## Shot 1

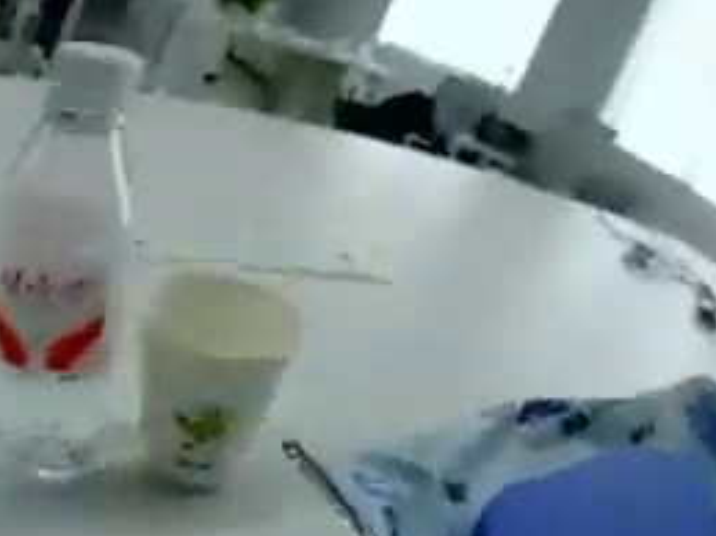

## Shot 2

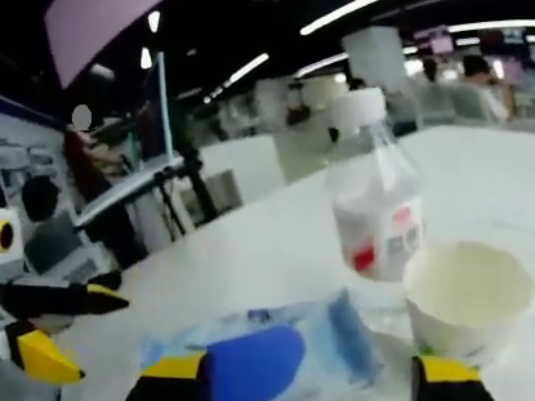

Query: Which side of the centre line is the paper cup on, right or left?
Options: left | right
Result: right
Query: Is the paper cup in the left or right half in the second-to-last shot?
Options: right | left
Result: left
